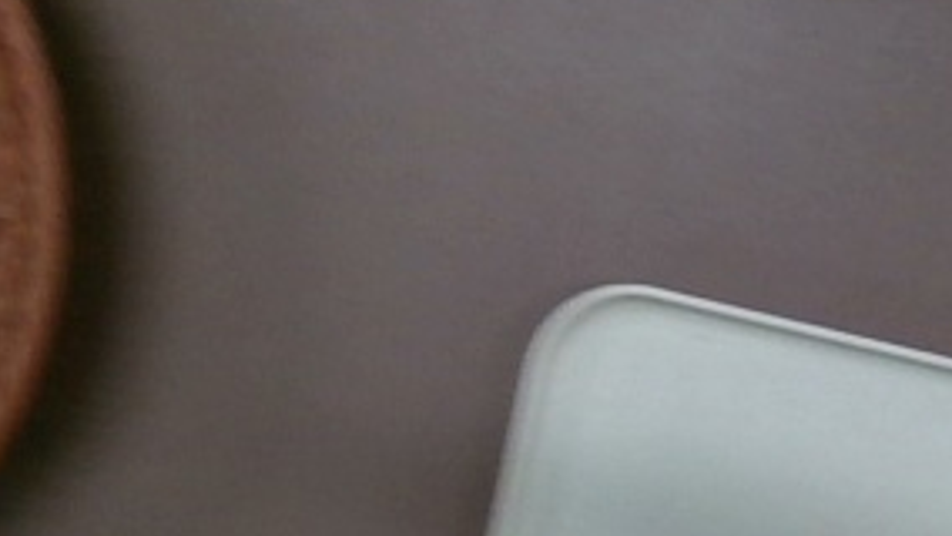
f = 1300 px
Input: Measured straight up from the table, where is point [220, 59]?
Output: 0.0cm
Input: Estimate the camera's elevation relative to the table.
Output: 43.2cm
